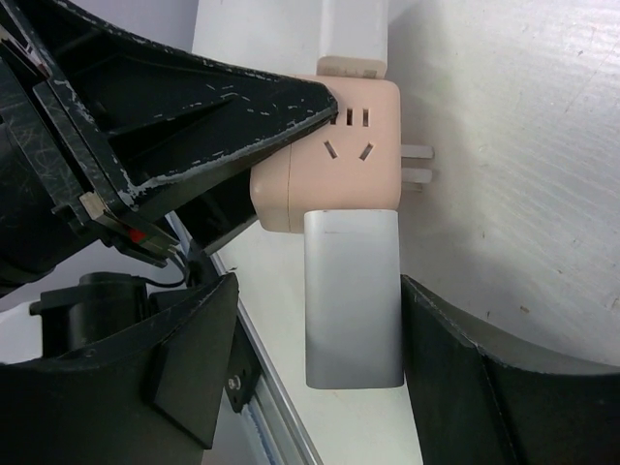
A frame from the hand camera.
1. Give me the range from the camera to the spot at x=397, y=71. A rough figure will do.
Approx. 19 centimeters
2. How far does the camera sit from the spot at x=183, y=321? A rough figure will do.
Approx. 10 centimeters
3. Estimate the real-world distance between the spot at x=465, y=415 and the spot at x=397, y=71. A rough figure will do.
Approx. 17 centimeters
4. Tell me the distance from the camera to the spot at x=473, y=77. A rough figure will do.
Approx. 16 centimeters
